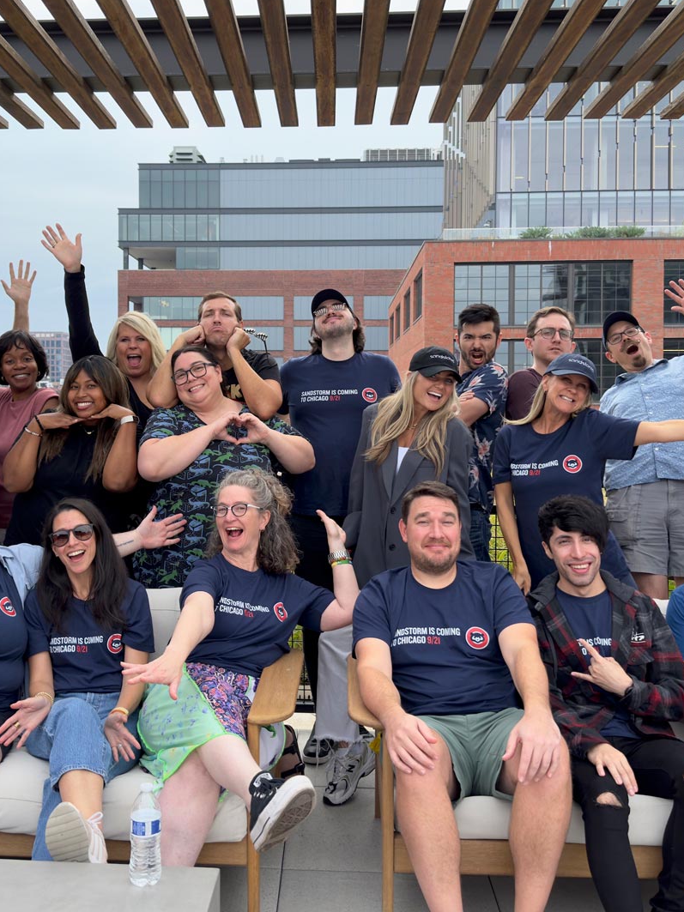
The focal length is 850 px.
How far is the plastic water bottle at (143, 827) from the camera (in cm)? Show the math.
Edges: (145, 782), (145, 886)
Real span ~ 25.3 cm
Apparent span = 886 - 782 = 104 px
Distance from the camera = focal length * real span / apparent span = 850 * 25.3 / 104 = 206.8 cm
